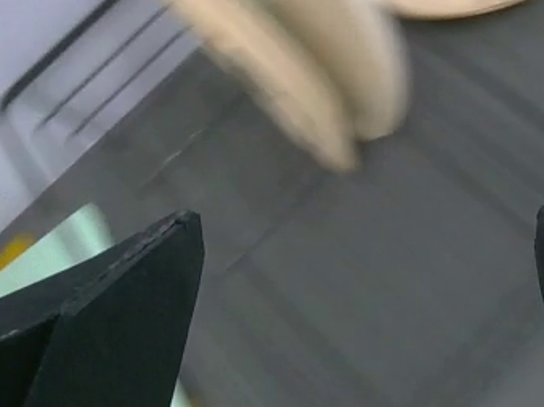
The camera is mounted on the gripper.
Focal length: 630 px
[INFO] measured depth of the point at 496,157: 45.7cm.
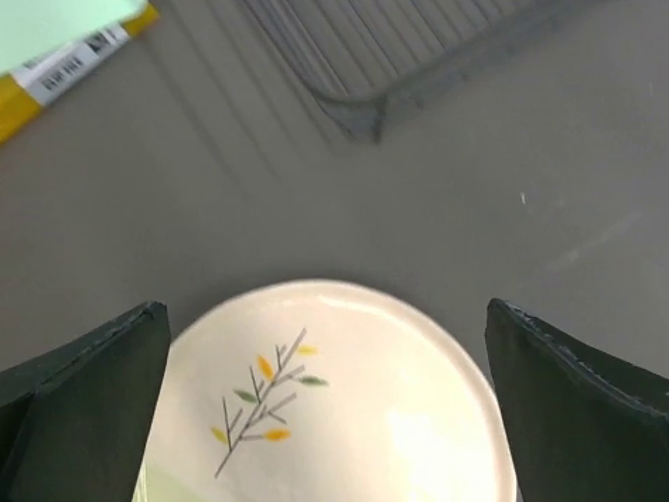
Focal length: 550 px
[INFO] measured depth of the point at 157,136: 33.8cm.
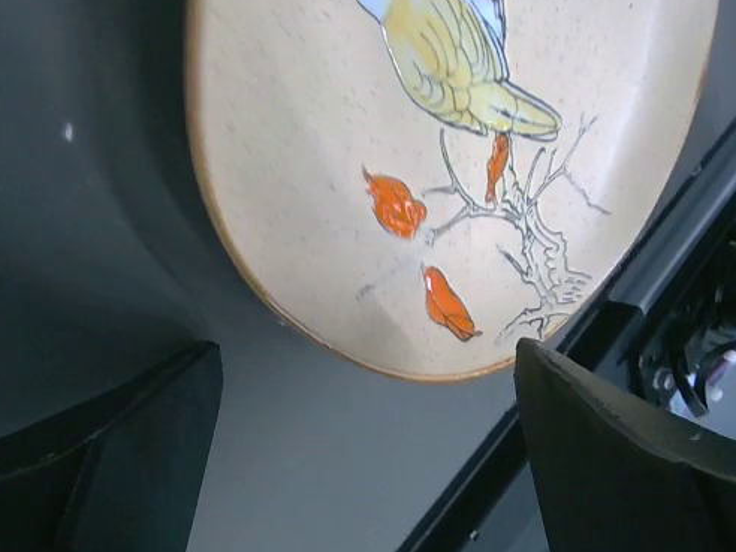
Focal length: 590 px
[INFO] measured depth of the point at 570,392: 10.6cm.
